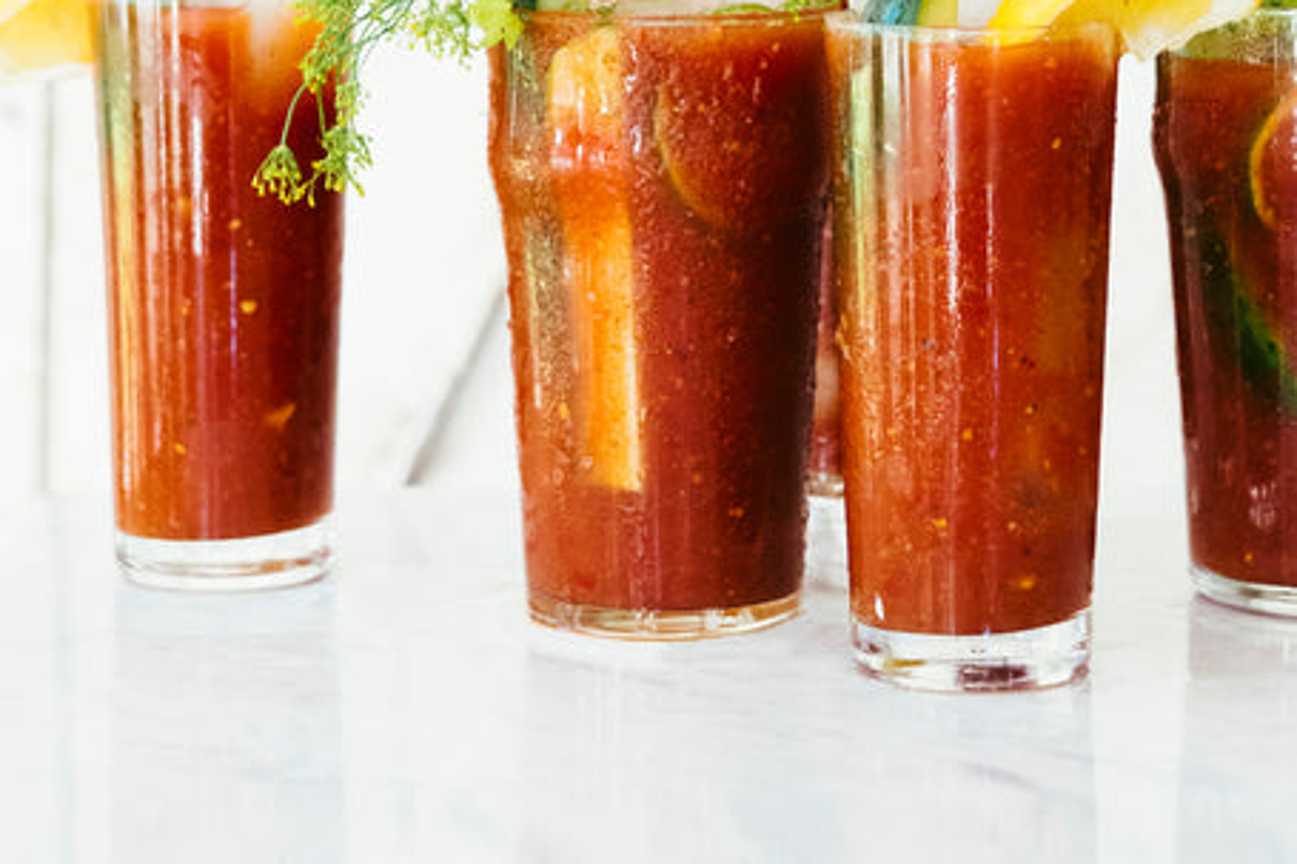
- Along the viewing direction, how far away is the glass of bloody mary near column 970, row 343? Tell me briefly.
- Maybe 87.1 cm.
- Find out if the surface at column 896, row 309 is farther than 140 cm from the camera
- No.
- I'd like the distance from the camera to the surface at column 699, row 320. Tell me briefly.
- 90.7 cm, roughly.
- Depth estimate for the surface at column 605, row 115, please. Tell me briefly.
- I'd estimate 90.2 cm.
